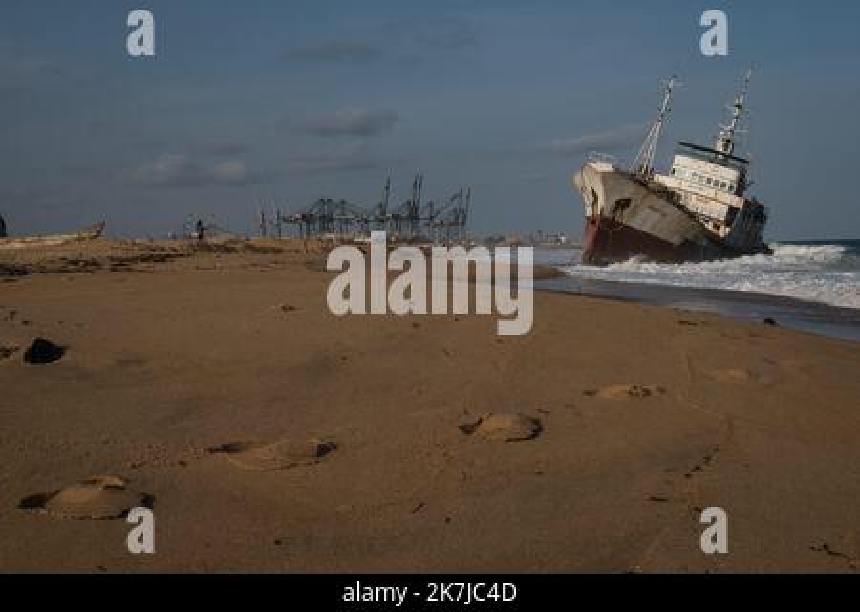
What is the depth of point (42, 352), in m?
6.242
